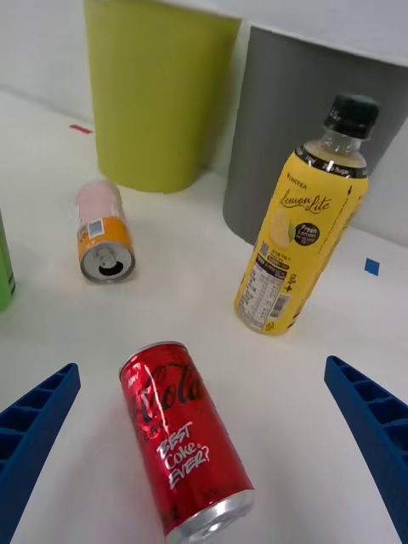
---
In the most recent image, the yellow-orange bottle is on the right.
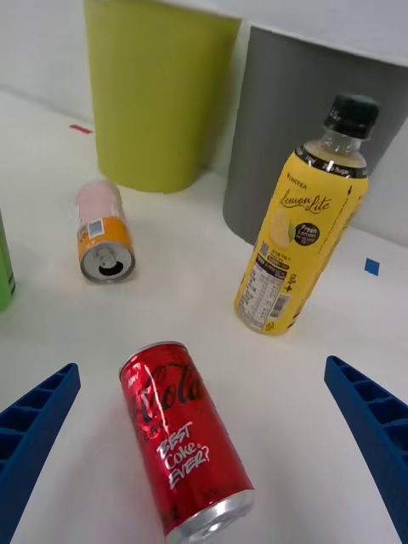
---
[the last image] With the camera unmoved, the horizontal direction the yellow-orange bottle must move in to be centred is left.
